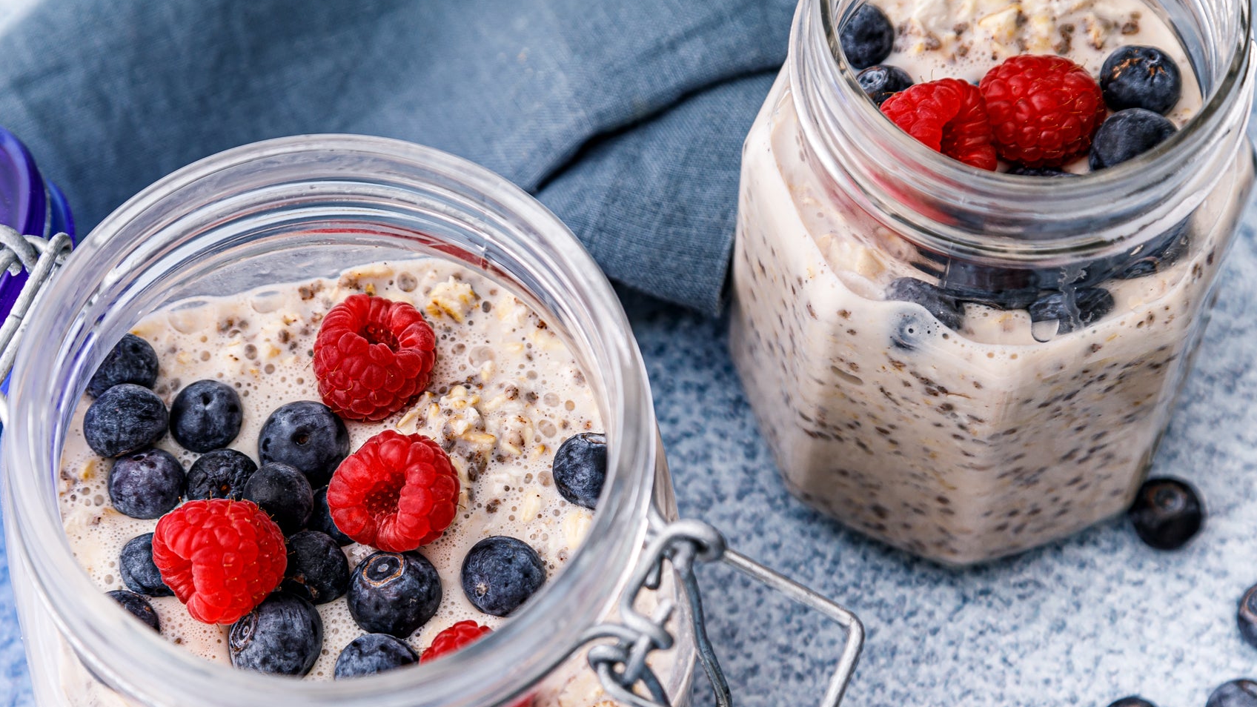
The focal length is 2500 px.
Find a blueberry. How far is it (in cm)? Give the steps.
Position in the image: (393, 593)
Endpoints: (347, 605), (440, 582)
Size in pixels = sqrt((440 - 347)**2 + (605 - 582)**2) = 96 px
Actual size ~ 1.3 cm
Depth = focal length * actual size / size in pixels = 2500 * 1.3 / 96 = 33.9 cm
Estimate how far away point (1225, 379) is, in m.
0.45
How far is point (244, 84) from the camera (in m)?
0.46
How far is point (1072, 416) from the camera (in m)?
0.39
